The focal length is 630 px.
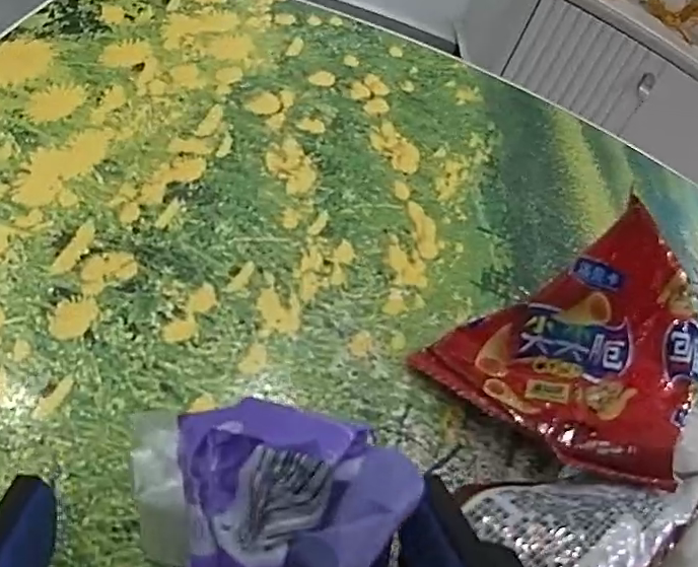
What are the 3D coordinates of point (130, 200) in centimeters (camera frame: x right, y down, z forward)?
(-7.0, -2.8, 19.2)

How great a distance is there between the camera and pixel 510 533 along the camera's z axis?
0.398 feet

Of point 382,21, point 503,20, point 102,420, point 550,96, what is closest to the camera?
point 102,420

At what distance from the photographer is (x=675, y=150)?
1.197 m

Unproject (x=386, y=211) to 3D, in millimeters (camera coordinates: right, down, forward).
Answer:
(14, -27, 231)

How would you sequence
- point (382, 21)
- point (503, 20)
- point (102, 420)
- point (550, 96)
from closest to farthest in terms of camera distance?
point (102, 420) → point (503, 20) → point (550, 96) → point (382, 21)

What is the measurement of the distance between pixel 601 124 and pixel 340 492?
125.9 centimetres

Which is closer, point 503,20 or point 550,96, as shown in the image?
point 503,20

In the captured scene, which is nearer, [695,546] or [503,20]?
[695,546]

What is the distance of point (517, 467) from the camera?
0.176 meters

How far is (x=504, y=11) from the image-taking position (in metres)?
1.086

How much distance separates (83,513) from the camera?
0.123 metres

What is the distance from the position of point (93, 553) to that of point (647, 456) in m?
0.139

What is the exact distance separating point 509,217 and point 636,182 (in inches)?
5.27

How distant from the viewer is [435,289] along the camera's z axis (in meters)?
0.213

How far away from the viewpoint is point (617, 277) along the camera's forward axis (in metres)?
0.165

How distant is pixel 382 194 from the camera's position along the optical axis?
23.8 cm

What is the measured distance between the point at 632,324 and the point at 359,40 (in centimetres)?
22.8

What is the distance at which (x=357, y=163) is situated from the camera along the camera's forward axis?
24.6cm

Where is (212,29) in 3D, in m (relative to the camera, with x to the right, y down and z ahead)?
(-0.063, -0.127, 0.286)

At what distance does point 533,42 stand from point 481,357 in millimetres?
1069

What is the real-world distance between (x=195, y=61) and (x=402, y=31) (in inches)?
49.41

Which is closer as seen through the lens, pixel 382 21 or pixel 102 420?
pixel 102 420
